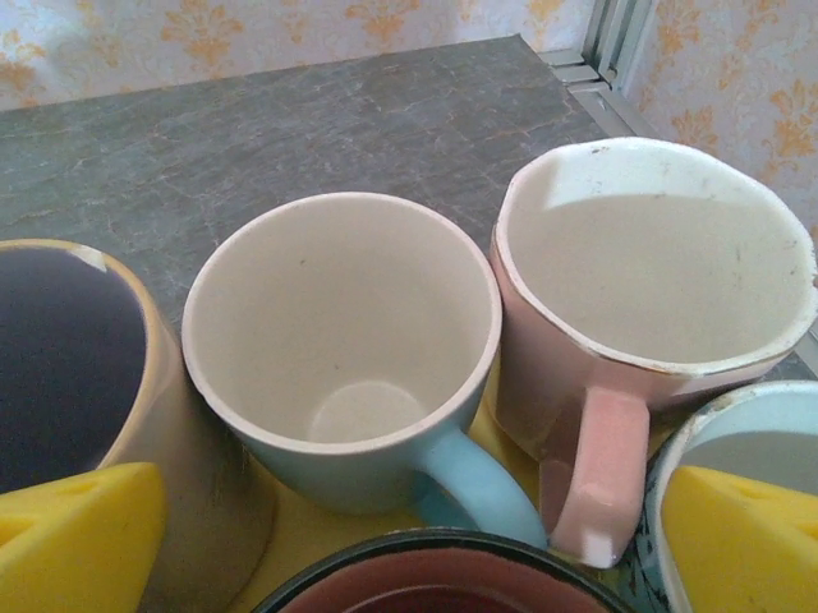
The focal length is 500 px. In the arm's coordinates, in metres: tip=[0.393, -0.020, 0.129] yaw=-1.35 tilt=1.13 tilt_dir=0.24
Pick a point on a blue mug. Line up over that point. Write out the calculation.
Blue mug: pixel (341, 319)
Where the gripper would land: (427, 591)
Offset right in the image ≈ -0.030 m
Offset up in the image ≈ 0.082 m
Image right, in the arm's axes = (cos(yaw), sin(yaw)) = (cos(-1.35), sin(-1.35)) = (0.219, -0.976)
Image up, in the arm's axes = (-sin(yaw), cos(yaw)) = (0.976, 0.219)
Move = offset right · image right + offset up · image up = -0.030 · (0.219, -0.976) + 0.082 · (0.976, 0.219) = (0.073, 0.047) m
Goal = tip + move = (0.393, -0.020) + (0.073, 0.047) = (0.466, 0.027) m
Distance to move = √(0.073² + 0.047²) = 0.087 m
Lined up already (within 0.02 m)? 0.087 ≥ 0.02, so no
